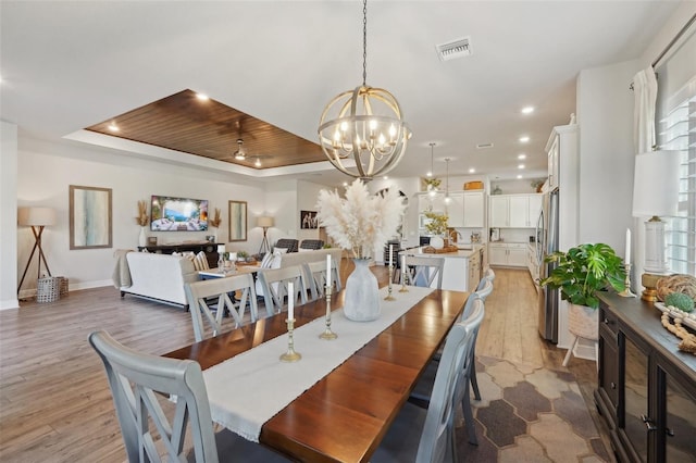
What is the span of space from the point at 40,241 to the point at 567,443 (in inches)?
308

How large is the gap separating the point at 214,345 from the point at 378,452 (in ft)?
2.74

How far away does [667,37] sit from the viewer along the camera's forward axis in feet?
7.35

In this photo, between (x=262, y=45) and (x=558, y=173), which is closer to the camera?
(x=262, y=45)

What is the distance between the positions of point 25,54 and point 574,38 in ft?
15.5

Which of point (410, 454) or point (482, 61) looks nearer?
point (410, 454)

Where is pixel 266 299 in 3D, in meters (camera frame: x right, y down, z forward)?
(-0.57, 0.47, 2.13)

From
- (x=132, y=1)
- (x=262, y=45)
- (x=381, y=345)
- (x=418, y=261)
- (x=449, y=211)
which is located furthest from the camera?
(x=449, y=211)

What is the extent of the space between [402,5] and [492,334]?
3.48 metres

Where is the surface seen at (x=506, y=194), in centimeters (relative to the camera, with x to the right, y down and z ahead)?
(485, -115, 934)

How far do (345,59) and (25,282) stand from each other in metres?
6.73

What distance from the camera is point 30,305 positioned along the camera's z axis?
4.84m

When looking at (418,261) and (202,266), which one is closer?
(418,261)

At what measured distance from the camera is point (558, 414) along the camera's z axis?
212 centimetres

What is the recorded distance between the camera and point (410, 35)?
2418 millimetres

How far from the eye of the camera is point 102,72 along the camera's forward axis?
2.99 m

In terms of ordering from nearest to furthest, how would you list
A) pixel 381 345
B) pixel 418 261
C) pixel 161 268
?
pixel 381 345 → pixel 418 261 → pixel 161 268

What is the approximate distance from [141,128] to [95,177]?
5.86 feet

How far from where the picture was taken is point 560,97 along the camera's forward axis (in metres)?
3.57

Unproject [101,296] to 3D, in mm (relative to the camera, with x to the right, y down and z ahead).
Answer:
(-4445, 1168, 5500)

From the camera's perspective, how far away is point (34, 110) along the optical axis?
4.04 meters

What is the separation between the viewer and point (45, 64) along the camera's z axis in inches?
113

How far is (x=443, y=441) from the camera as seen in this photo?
1130 mm
